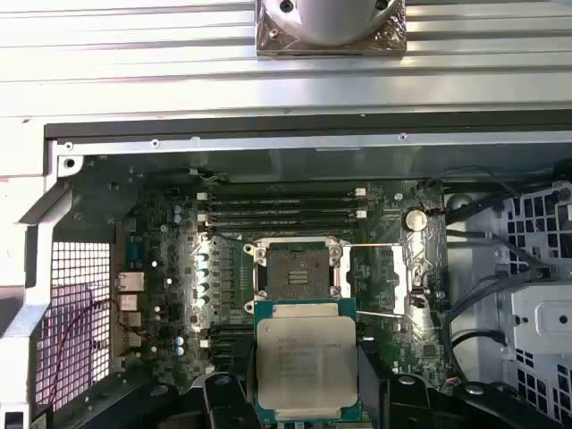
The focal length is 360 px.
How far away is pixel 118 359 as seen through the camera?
1.007ft

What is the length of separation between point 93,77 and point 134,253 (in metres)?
0.20

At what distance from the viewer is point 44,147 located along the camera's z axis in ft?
0.65

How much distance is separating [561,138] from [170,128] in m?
0.22

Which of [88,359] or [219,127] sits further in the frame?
[88,359]

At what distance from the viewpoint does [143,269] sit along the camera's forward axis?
13.08 inches

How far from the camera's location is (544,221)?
292mm

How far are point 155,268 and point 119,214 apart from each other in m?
0.07

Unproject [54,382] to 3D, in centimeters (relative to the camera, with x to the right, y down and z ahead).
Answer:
(-14.9, 10.6, 22.8)

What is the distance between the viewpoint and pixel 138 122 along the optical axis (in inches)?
7.83

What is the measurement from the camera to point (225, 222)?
0.34 meters

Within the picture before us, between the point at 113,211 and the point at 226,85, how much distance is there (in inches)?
7.06

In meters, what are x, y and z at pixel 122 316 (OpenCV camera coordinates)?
(-0.146, 0.089, 0.319)

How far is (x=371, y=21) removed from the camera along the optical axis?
1.135ft

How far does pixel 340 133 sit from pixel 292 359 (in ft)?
0.39

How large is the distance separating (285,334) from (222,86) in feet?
0.97

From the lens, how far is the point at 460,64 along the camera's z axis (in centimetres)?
37.0

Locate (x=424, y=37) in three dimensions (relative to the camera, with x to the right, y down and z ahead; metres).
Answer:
(0.148, -0.191, 0.372)

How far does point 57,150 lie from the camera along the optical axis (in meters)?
0.20

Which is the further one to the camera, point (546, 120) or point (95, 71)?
point (95, 71)

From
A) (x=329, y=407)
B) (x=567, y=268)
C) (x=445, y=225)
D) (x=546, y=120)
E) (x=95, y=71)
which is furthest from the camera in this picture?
(x=95, y=71)

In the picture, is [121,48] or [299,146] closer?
[299,146]

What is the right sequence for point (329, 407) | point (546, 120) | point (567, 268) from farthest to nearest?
point (567, 268)
point (546, 120)
point (329, 407)
